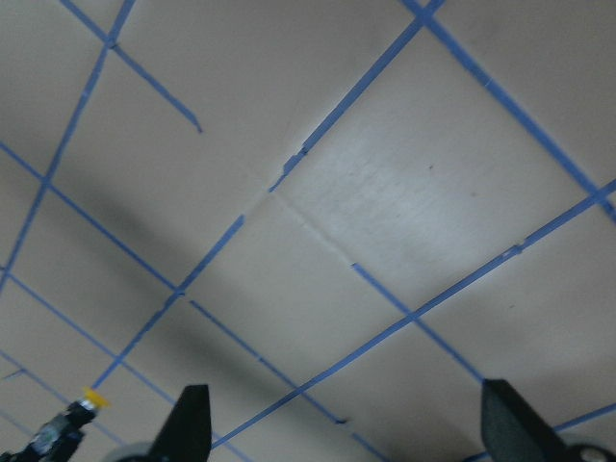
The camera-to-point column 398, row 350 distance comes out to twenty-three inches.
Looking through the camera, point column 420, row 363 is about twenty-three inches away.
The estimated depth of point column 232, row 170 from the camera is twenty-one inches.
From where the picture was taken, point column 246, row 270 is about twenty-four inches away.
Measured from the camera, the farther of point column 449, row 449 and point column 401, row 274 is point column 449, row 449.
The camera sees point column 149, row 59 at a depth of nineteen inches.
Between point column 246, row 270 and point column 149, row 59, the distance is eleven inches.
